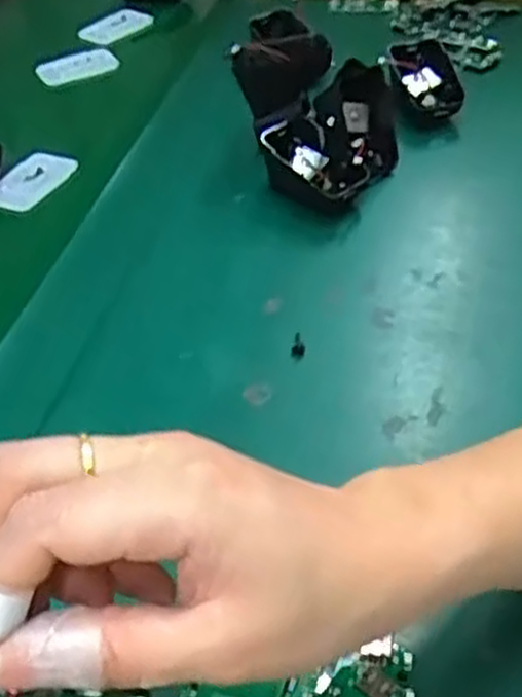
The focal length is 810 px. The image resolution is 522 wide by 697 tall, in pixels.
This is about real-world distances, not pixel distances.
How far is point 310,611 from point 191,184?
0.429 m

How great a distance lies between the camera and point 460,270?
49.6 centimetres

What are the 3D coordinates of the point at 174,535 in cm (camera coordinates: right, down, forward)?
(-2.1, 4.5, 19.1)

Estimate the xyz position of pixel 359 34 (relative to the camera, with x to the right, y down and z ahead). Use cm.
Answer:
(9.3, -29.5, 78.2)

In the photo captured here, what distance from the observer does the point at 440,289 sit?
0.482 m

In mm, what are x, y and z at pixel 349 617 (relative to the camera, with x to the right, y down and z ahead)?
(23, 70, 206)

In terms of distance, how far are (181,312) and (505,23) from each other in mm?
463

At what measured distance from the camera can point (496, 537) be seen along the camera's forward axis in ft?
0.771

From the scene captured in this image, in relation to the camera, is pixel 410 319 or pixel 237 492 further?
pixel 410 319

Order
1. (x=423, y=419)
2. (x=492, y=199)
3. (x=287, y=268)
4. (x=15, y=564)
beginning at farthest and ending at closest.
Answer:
(x=492, y=199)
(x=287, y=268)
(x=423, y=419)
(x=15, y=564)

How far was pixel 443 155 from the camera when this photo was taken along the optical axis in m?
0.590

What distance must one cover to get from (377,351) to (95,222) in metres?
0.217

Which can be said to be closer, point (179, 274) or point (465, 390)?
point (465, 390)

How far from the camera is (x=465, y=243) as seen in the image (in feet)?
1.690

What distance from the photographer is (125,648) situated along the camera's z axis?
7.64 inches

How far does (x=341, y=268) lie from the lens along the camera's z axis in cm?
49.7

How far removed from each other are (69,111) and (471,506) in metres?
1.427

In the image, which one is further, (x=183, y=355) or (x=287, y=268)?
(x=287, y=268)

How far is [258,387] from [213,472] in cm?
23.9

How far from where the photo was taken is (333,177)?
550 millimetres

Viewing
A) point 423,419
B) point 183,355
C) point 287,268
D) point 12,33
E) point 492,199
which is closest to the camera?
point 423,419

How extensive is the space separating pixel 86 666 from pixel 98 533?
0.036 metres

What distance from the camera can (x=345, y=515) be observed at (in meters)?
0.219
